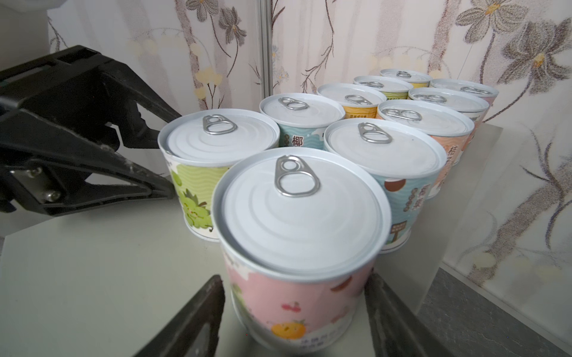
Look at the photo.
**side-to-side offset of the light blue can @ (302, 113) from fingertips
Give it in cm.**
Right by 1.0 cm.

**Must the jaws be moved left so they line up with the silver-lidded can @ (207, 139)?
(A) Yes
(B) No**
(A)

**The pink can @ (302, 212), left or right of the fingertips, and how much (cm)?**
Right by 0.5 cm.

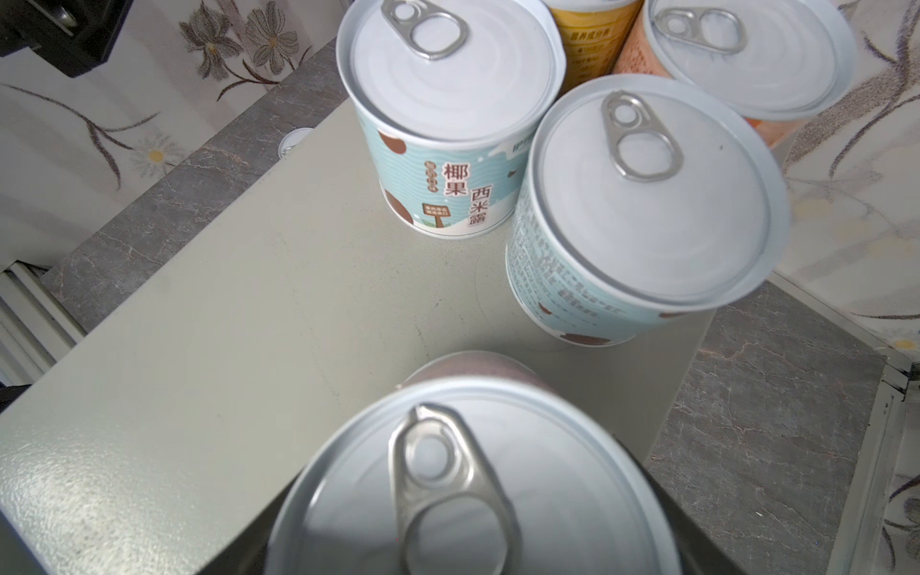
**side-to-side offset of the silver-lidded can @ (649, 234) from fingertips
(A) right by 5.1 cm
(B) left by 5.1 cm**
(A)

